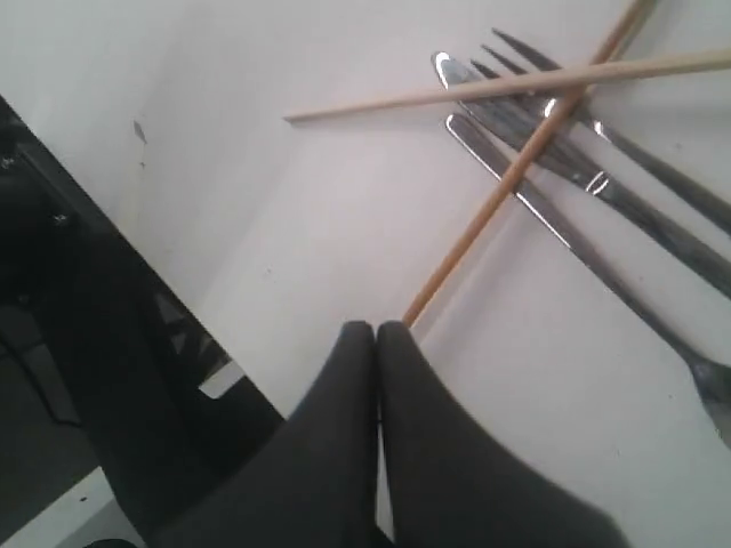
From the lens, the spot at (205, 276) is about 380 mm away.
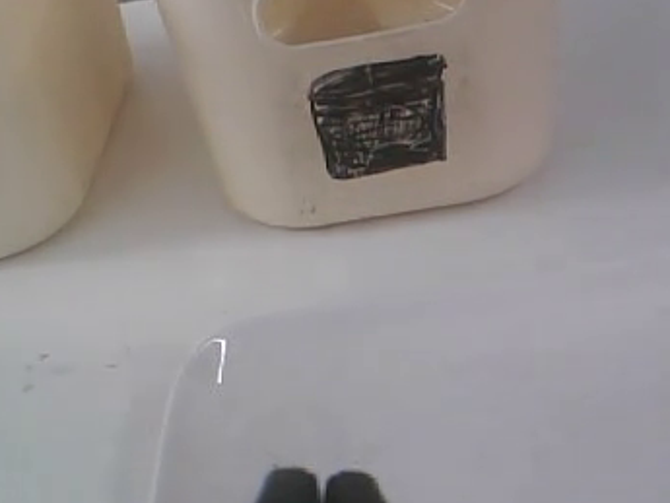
From the lens, the spot at (550, 280) is about 401 mm away.
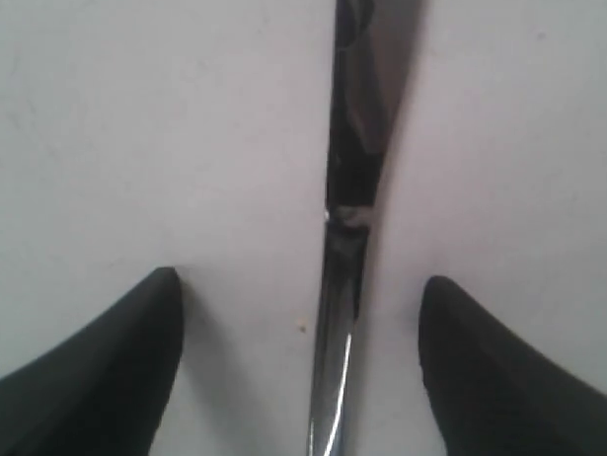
From the lens, the spot at (55, 291) is about 133 mm away.
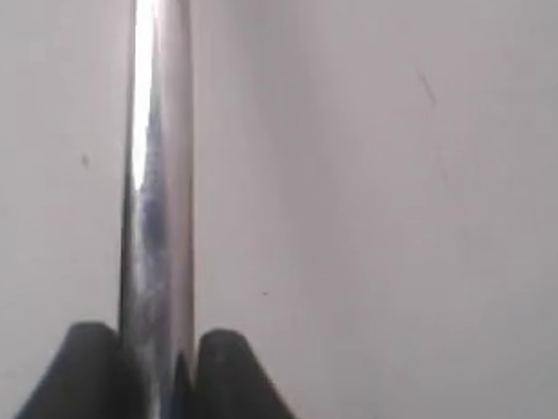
From the lens, the spot at (329, 336) is about 237 mm away.
